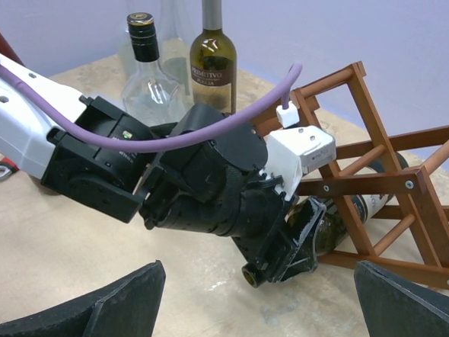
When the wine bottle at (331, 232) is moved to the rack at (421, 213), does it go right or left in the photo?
Right.

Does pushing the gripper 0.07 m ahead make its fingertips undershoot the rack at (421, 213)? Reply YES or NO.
YES.

